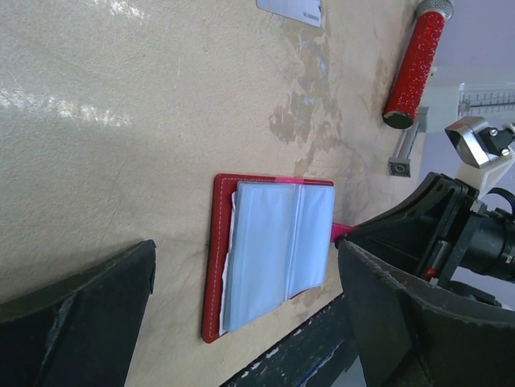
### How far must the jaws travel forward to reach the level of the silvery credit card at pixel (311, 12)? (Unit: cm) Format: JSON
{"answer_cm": 18.4}

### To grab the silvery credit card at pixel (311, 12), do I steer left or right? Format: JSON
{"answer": "right"}

